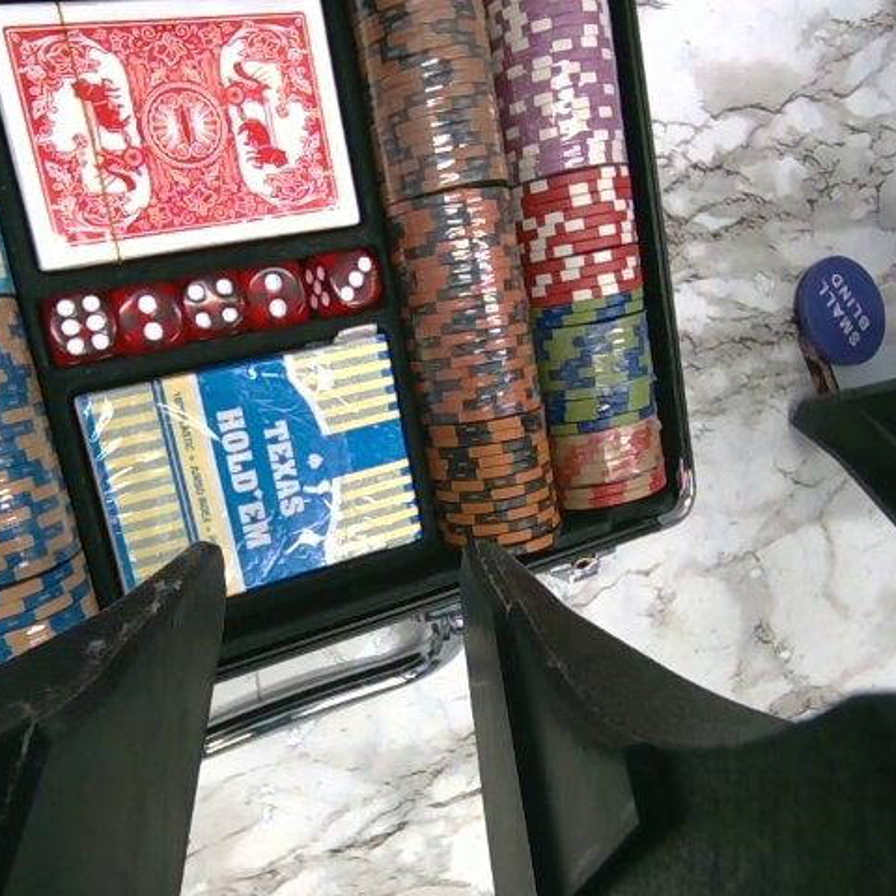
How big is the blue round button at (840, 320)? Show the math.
Physical size ≈ 4.6 cm
Endpoints: (840, 256), (840, 364)
Apparent size = 364 - 256 = 108 px
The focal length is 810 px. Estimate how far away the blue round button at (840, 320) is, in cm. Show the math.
Depth = focal length × physical size / apparent size = 810 × 4.6 / 108 = 34.5 cm
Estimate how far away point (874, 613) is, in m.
0.38
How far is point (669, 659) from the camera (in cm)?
33.7
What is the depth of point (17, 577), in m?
0.19
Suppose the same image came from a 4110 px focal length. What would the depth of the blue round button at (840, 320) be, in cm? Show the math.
Depth = focal length × physical size / apparent size = 4110 × 4.6 / 108 = 175.1 cm
